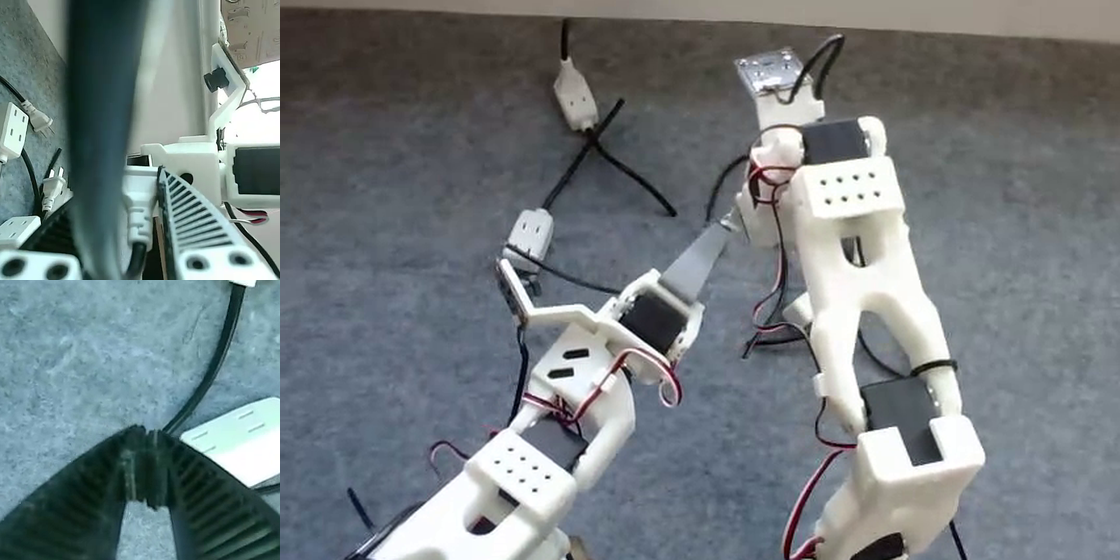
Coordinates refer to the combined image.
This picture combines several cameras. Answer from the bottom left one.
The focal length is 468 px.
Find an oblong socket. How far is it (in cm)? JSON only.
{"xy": [249, 437], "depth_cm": 20.8}
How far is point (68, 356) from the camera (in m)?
0.205
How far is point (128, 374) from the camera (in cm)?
20.7
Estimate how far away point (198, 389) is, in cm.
21.2
